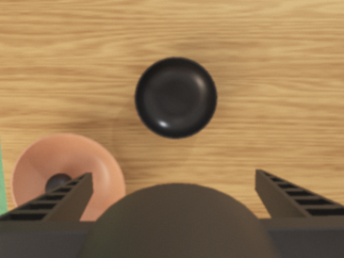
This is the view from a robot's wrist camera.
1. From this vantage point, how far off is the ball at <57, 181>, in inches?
15.1 in
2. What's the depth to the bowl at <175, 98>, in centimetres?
38.7 cm
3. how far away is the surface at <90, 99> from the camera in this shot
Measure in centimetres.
39.1 cm
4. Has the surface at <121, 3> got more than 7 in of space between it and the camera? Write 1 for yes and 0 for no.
1
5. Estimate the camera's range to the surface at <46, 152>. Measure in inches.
15.6 in
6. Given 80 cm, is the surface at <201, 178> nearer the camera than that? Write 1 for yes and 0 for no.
1
